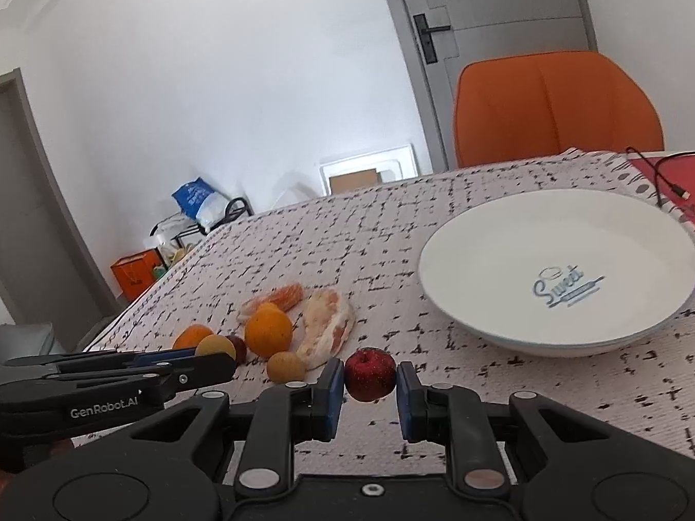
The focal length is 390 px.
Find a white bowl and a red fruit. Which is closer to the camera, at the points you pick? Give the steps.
White bowl: pixel (577, 272), depth: about 26.3 cm
Red fruit: pixel (368, 369), depth: about 13.2 cm
Compare the depths: 13.2 < 26.3
Answer: red fruit
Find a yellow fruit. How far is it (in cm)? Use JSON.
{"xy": [286, 367], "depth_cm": 24.8}
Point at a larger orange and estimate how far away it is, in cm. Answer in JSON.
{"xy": [269, 330], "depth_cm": 27.9}
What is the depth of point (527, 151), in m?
0.71
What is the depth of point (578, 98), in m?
0.68
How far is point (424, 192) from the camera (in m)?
0.49
